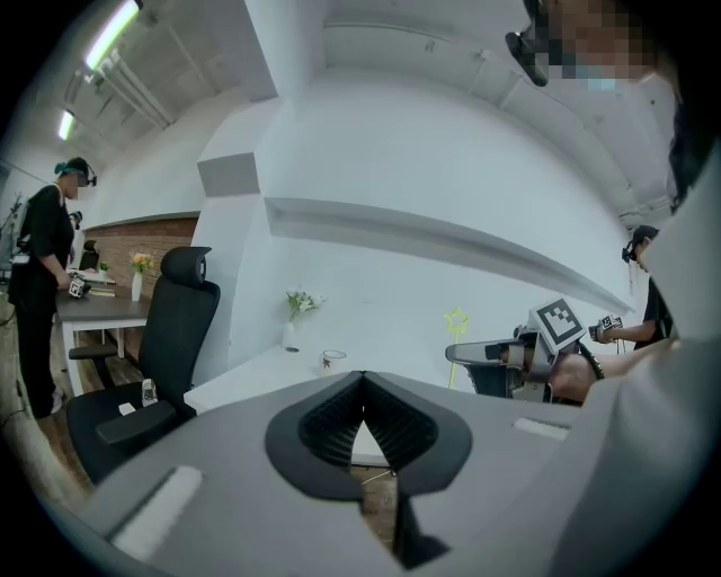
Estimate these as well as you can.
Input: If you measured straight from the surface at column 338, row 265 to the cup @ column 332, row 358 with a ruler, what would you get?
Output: About 49.6 cm.
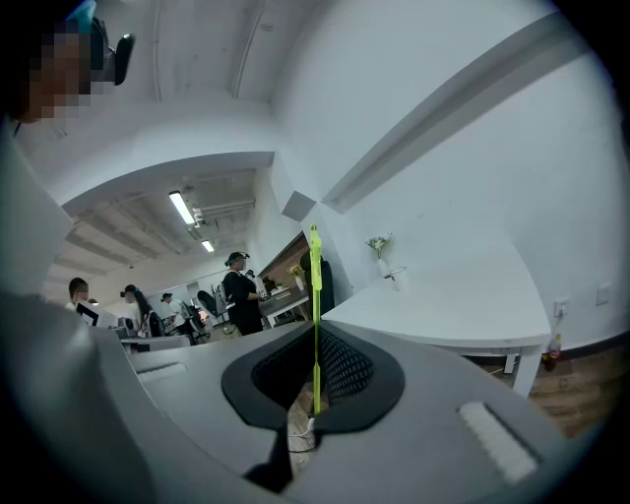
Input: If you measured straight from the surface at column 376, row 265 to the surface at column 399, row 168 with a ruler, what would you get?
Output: About 67.5 cm.
